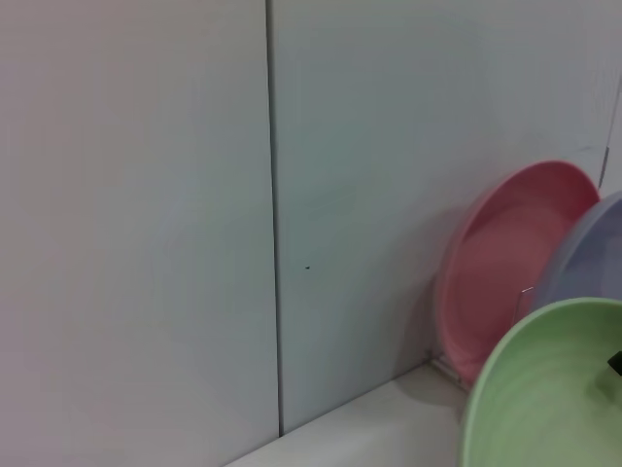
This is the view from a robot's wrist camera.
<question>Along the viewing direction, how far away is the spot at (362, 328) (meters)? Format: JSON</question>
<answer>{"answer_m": 0.475}</answer>
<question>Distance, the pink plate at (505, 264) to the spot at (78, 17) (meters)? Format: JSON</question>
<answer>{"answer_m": 0.375}</answer>
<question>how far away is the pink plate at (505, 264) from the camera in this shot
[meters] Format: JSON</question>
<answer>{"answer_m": 0.500}</answer>
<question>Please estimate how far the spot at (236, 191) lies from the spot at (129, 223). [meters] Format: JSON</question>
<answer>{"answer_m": 0.068}</answer>
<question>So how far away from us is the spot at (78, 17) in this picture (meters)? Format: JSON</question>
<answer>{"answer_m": 0.275}</answer>
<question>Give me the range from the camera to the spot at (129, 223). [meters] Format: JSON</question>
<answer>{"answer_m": 0.324}</answer>
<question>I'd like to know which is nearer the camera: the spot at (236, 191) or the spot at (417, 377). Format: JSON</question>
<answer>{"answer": "spot at (236, 191)"}</answer>
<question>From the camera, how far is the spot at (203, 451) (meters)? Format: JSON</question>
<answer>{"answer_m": 0.417}</answer>
